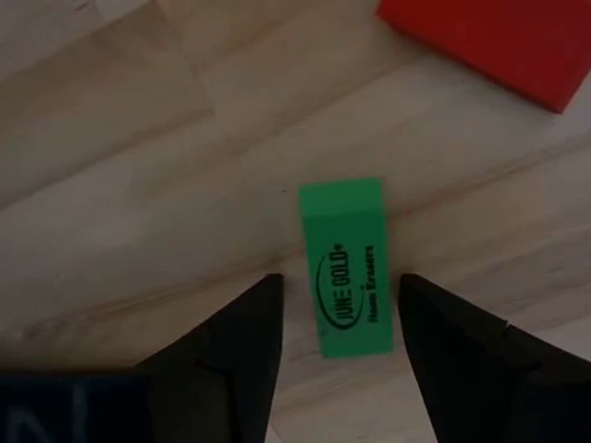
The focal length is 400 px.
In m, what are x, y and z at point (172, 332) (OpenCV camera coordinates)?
(-0.035, 0.032, 0.115)

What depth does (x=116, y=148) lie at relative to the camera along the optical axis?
0.316 feet

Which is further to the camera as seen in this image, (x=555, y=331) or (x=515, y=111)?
(x=555, y=331)

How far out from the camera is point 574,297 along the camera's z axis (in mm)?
107

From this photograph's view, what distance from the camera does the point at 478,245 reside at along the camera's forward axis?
103 millimetres

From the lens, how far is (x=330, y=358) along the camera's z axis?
0.117 meters

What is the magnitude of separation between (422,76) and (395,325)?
66 mm

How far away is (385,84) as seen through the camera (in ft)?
0.293

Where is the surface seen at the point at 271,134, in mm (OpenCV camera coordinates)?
(-6, -20, 94)

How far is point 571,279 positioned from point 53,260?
0.460 feet

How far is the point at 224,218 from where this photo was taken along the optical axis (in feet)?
0.335

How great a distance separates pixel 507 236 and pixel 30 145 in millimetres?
121

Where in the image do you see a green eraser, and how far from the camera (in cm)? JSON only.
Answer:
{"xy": [346, 267], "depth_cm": 10.0}

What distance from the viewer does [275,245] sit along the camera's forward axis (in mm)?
104

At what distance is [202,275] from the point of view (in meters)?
0.108

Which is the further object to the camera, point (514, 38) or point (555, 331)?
point (555, 331)

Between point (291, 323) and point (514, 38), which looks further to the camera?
point (291, 323)
